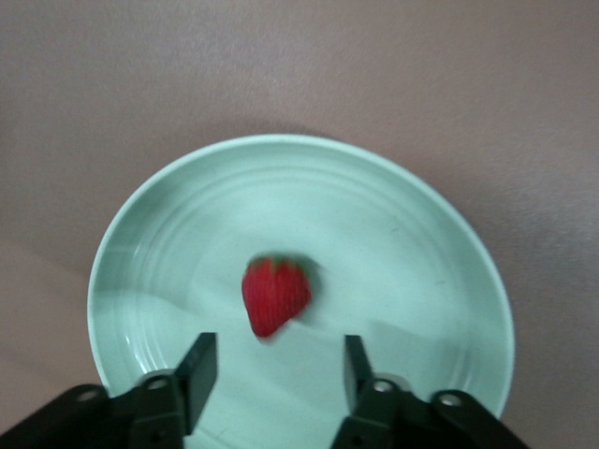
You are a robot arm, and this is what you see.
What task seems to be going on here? The gripper seems to be either picking up a strawberry from a plate or placing it there.
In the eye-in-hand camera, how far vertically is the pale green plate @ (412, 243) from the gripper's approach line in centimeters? up: 5.5 cm
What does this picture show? A red strawberry sits on a pale green plate on a plain brownish surface, with two black gripper fingers reaching in from the bottom.
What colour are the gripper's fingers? The gripper's fingers are black.
